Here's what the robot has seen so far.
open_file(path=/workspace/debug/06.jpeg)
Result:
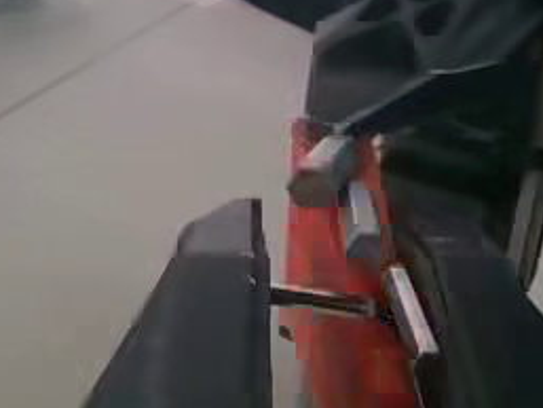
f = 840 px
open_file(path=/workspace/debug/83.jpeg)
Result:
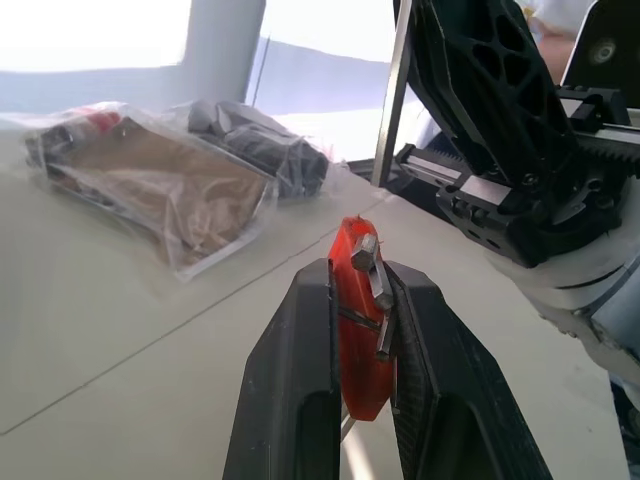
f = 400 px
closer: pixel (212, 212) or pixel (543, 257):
Pixel (543, 257)
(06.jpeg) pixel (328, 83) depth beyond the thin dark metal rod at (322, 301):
0.9 inches
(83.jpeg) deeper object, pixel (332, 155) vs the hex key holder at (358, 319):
Pixel (332, 155)
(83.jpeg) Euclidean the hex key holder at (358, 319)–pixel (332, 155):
22.2 inches
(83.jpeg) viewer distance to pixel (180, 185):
16.8 inches
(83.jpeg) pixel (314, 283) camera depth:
3.1 inches
